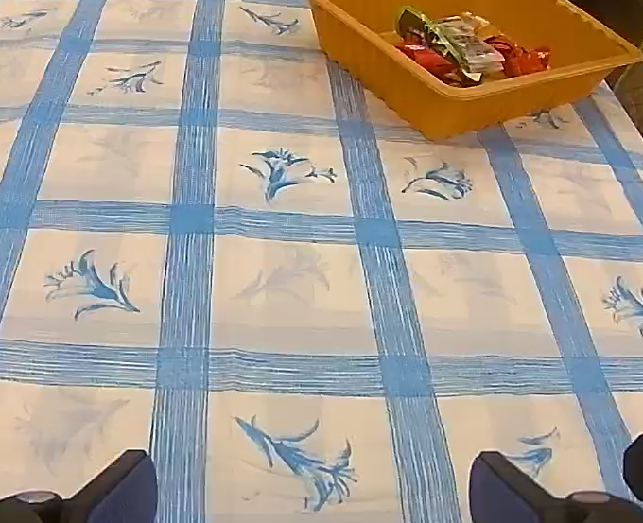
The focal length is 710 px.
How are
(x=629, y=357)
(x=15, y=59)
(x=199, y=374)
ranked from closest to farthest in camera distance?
(x=199, y=374) → (x=629, y=357) → (x=15, y=59)

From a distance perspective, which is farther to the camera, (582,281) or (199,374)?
(582,281)

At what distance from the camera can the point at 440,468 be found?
350 mm

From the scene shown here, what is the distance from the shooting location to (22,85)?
1.743ft

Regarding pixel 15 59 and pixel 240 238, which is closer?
pixel 240 238

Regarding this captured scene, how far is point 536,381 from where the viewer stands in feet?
1.313

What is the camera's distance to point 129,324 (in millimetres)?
384

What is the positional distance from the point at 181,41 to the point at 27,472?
1.393ft

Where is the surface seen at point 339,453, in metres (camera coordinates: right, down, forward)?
(0.009, 0.097, 0.348)

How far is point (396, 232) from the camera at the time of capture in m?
0.471

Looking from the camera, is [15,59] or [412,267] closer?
[412,267]

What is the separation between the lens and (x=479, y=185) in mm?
524

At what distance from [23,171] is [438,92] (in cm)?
29.6

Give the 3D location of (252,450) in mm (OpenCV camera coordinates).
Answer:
(-34, 94, 342)

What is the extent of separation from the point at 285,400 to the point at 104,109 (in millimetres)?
286

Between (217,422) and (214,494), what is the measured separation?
0.134ft

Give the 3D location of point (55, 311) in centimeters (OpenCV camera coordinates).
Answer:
(-15.2, 2.8, 38.1)

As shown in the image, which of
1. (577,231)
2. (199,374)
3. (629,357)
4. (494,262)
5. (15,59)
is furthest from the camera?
(15,59)

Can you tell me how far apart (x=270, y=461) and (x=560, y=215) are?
0.303 meters

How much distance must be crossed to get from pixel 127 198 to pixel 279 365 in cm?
16.2

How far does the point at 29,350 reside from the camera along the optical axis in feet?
1.184

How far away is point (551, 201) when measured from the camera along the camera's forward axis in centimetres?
52.6

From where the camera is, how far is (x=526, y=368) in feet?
1.334
